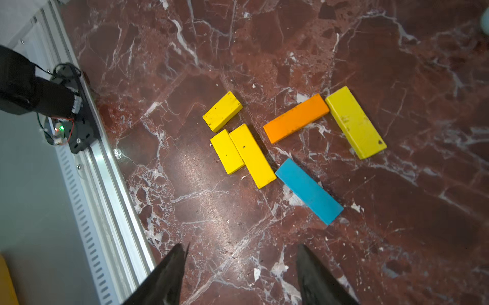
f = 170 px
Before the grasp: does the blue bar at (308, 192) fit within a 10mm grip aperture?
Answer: no
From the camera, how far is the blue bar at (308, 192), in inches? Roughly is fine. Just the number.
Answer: 9
